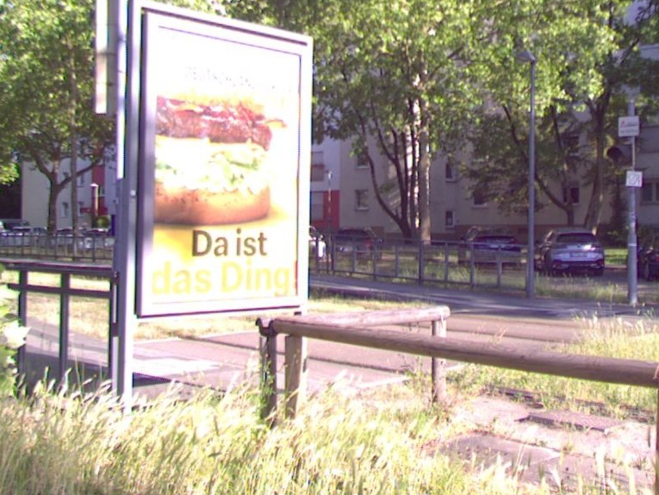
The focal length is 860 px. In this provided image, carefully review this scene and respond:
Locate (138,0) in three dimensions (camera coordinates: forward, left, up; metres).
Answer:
(5.44, 1.18, 1.50)

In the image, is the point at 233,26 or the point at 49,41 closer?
the point at 233,26

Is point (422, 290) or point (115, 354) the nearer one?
point (115, 354)

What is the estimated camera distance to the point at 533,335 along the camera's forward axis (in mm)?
11132

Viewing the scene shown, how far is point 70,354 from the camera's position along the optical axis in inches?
374

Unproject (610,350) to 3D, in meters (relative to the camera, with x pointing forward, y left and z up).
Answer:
(8.66, -2.90, -1.03)

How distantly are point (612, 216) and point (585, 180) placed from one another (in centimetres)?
521

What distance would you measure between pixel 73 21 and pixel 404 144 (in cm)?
2074

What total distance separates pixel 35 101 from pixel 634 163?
29.0 metres

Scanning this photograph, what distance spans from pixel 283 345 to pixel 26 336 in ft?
14.9

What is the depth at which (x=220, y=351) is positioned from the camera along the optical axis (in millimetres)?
9777

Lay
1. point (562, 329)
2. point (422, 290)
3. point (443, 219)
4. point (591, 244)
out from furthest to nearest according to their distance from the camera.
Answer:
point (443, 219)
point (591, 244)
point (422, 290)
point (562, 329)

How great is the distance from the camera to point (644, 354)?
8611 mm

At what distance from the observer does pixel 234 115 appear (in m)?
5.89

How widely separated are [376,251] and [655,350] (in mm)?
11136

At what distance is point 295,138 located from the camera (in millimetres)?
6251

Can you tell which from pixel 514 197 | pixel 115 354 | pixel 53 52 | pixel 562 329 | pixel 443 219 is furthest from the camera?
pixel 443 219

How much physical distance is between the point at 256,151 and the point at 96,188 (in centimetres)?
7663

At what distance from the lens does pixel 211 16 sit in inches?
228

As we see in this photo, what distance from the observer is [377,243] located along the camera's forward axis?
19.2 m

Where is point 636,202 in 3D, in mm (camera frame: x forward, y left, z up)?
(45142, -16647, 2340)

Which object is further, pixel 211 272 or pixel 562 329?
pixel 562 329

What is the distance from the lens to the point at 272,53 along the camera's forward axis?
6.06 meters
